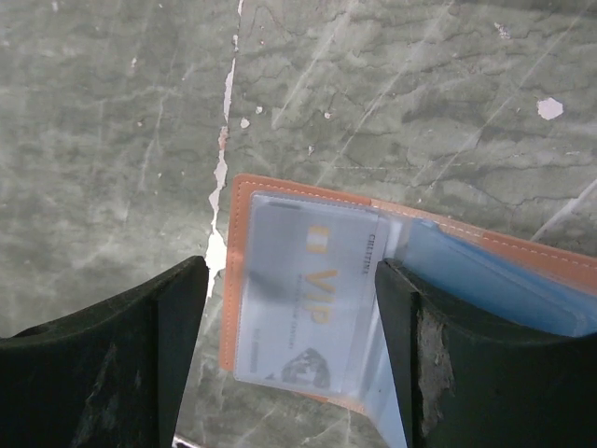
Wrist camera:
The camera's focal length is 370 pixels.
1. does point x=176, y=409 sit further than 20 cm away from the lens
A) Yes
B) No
B
